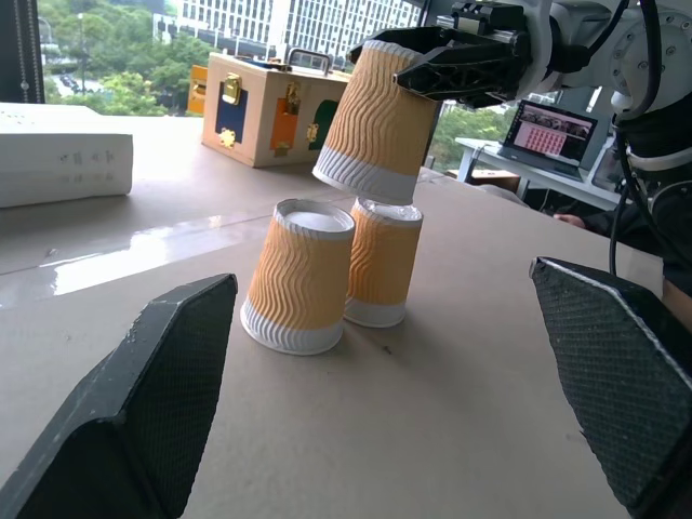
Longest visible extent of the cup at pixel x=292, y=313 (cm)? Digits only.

10.2

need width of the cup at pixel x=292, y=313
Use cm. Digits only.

5.9

